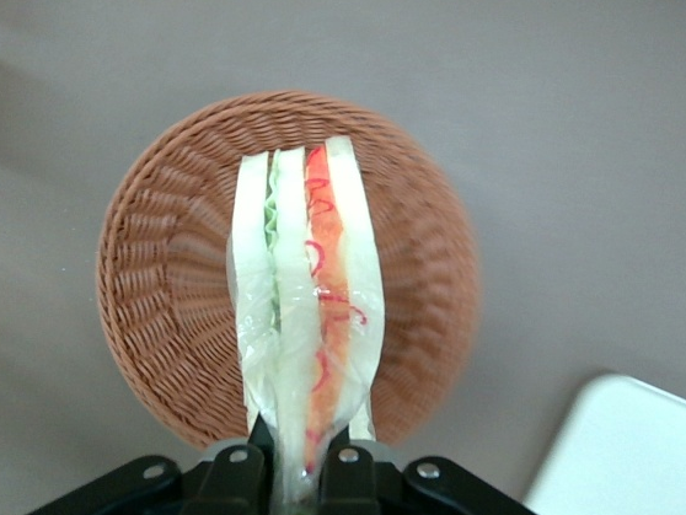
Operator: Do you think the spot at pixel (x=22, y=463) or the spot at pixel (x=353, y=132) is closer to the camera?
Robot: spot at pixel (x=353, y=132)
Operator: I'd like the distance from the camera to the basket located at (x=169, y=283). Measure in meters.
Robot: 0.411
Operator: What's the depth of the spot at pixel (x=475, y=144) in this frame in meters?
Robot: 0.390
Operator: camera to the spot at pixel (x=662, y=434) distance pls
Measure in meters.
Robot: 0.400
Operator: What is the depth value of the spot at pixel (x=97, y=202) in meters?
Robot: 0.420
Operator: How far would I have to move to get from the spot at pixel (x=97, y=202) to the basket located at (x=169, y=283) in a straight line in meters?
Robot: 0.097
